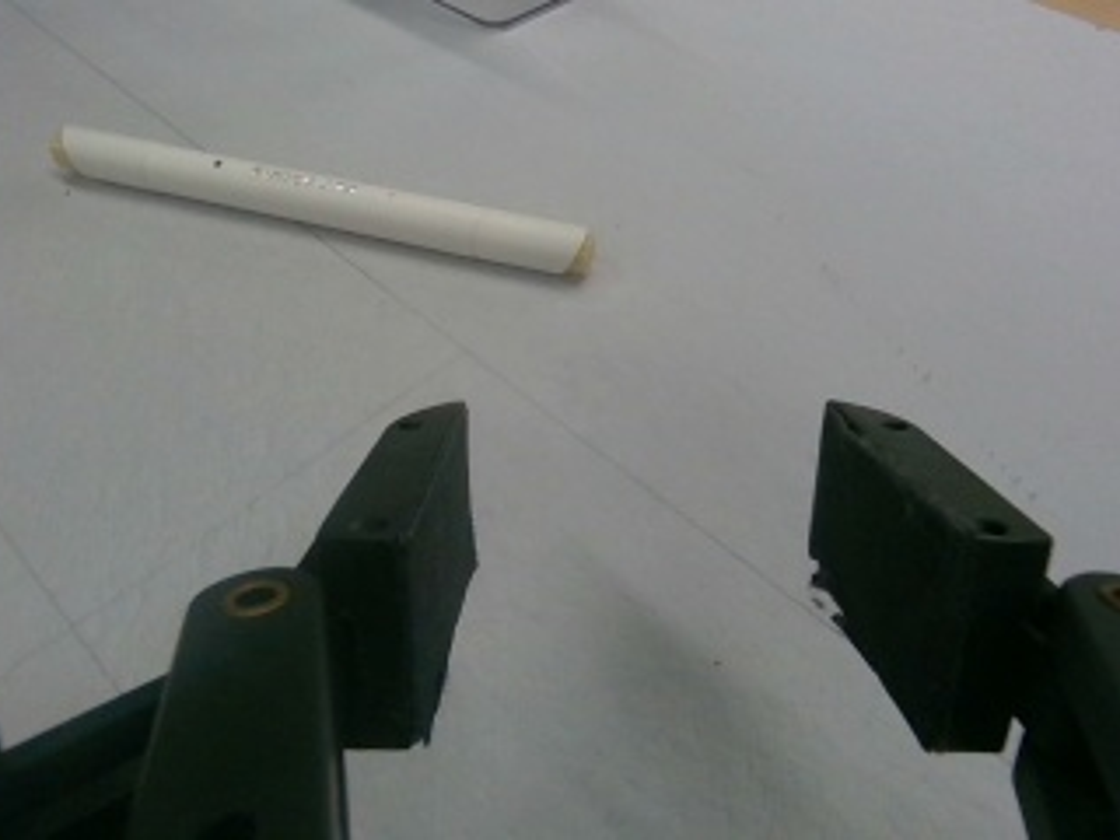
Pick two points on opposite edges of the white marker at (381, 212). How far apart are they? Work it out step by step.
True size ≈ 14.5 cm
Edges: (53, 147), (591, 255)
Size in pixels = √((591 - 53)² + (255 - 147)²) = 549 px
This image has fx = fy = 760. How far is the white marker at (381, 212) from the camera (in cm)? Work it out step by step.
Distance = focal length · true size / size in pixels = 760 · 14.5 / 549 = 20.1 cm
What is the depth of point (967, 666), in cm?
7.2
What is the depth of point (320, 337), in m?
0.175
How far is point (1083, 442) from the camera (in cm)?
17.0
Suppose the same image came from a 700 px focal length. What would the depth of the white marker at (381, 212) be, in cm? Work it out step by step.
Distance = focal length · true size / size in pixels = 700 · 14.5 / 549 = 18.5 cm
